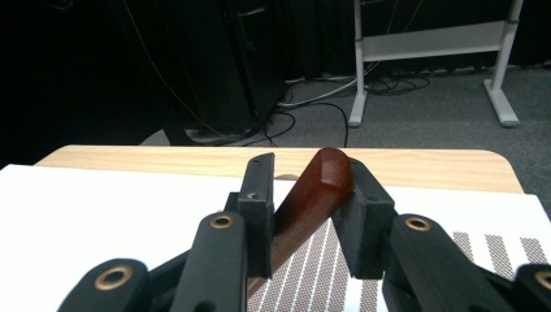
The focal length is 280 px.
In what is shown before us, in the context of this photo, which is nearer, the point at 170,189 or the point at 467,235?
the point at 467,235

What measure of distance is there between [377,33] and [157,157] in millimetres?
1818

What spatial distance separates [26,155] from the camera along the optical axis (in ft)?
3.451

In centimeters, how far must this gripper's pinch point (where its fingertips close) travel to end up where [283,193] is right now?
21.0

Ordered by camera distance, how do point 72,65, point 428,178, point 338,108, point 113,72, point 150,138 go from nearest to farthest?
point 428,178 < point 72,65 < point 113,72 < point 150,138 < point 338,108

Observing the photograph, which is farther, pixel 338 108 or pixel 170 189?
pixel 338 108

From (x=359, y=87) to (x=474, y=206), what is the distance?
168.0 cm

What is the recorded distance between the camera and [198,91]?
1.552 metres

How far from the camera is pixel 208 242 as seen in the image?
6.2 cm

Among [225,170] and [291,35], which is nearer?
[225,170]

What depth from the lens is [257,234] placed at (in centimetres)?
7.6

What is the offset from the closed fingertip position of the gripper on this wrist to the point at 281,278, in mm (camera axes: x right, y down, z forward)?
(-4, 97, 124)

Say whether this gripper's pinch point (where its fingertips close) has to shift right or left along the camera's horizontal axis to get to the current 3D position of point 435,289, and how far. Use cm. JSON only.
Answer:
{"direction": "right", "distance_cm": 2.0}

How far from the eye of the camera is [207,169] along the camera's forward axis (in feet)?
1.374

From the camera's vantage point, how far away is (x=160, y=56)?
4.695 feet

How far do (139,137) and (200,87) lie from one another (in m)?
0.426

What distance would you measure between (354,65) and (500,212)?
2075 mm

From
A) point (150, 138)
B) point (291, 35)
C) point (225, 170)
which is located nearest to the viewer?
point (225, 170)

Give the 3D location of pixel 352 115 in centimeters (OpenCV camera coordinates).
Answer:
(46.6, -24.4, 169.3)

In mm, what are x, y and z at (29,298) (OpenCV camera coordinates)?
(-245, 142, 280)

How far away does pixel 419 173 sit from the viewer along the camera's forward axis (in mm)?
324

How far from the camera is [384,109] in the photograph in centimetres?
174.3

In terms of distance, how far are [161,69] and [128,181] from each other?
122.7 centimetres

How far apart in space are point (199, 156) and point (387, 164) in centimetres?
28.3

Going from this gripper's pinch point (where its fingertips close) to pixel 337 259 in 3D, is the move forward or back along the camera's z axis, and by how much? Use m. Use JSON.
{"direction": "forward", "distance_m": 0.127}

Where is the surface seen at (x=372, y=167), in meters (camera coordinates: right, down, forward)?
(0.120, 0.014, 0.349)

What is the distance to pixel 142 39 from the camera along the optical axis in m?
1.364
